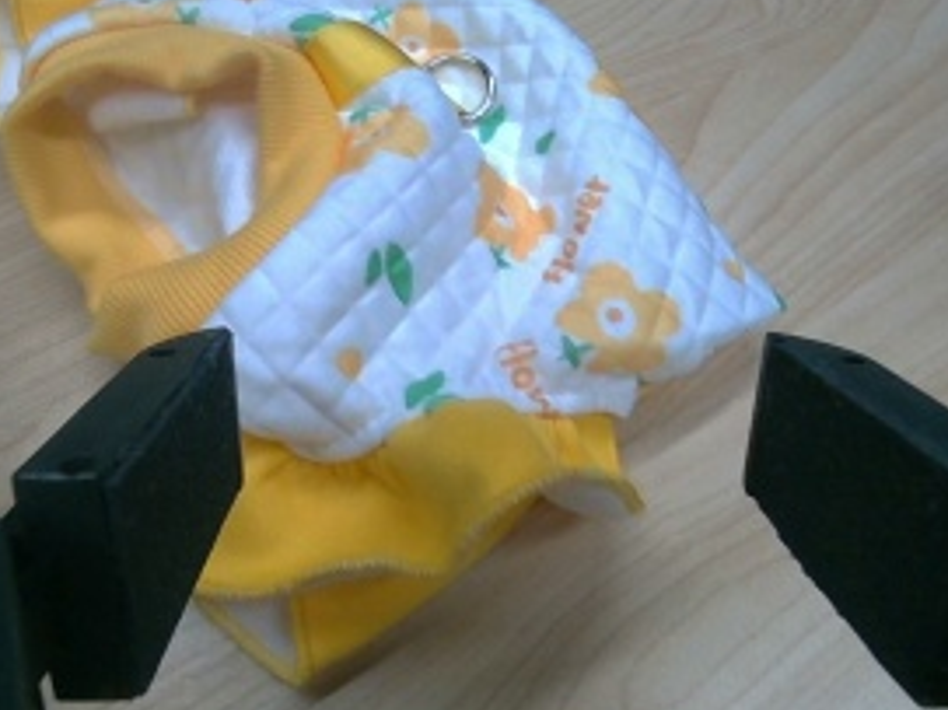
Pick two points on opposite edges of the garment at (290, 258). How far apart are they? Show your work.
Real span ~ 14.0 cm
Endpoints: (113, 353), (610, 88)
Span in pixels = sqrt((610 - 113)**2 + (353 - 88)**2) = 563 px
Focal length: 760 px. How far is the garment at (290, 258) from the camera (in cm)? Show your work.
Distance from the camera = focal length * real span / span in pixels = 760 * 14.0 / 563 = 18.9 cm
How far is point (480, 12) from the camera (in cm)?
21.8
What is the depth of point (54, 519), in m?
0.067
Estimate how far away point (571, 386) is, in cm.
16.9
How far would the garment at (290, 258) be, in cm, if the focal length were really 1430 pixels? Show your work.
Distance from the camera = focal length * real span / span in pixels = 1430 * 14.0 / 563 = 35.6 cm
